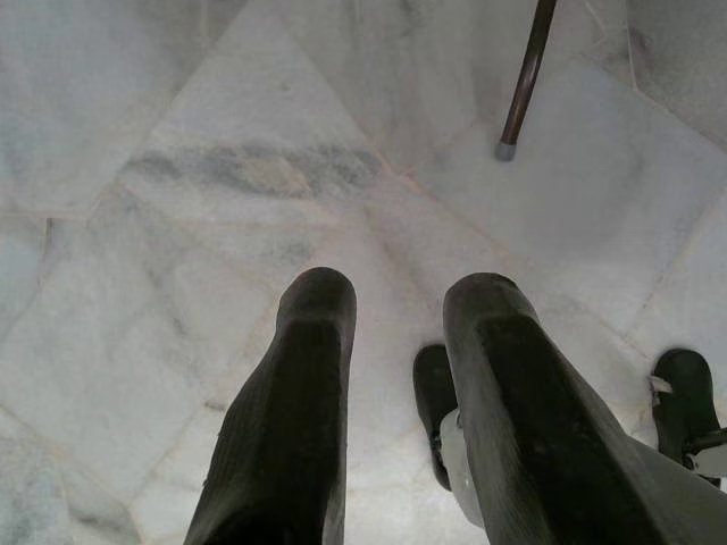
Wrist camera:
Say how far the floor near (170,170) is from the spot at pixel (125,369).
11.7 inches

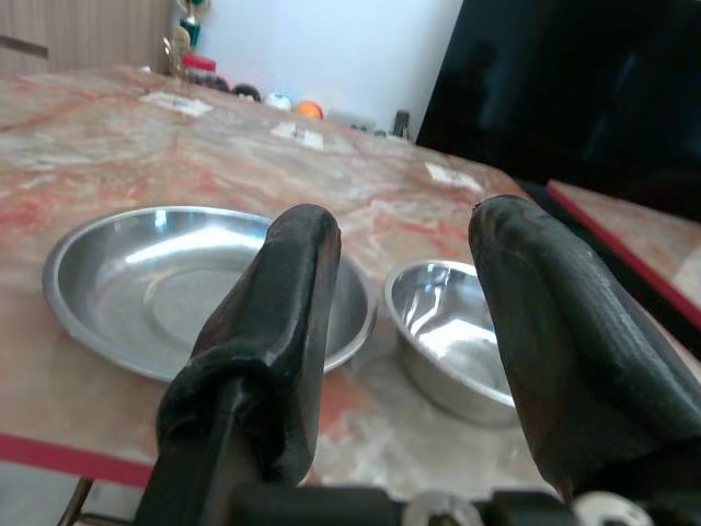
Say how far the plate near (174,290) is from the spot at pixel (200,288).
0.6 inches

